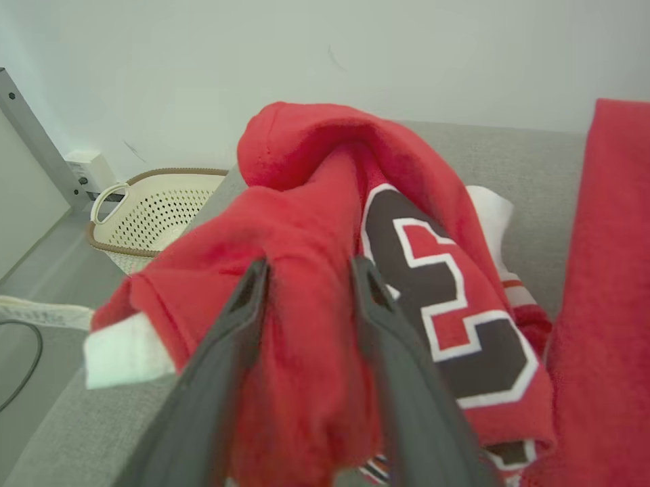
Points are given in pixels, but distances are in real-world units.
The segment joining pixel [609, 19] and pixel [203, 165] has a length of fifty-seven centimetres.
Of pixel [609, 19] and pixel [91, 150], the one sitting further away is pixel [91, 150].
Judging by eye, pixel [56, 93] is fifty-two centimetres from the camera.
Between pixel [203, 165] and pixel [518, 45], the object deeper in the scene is pixel [203, 165].
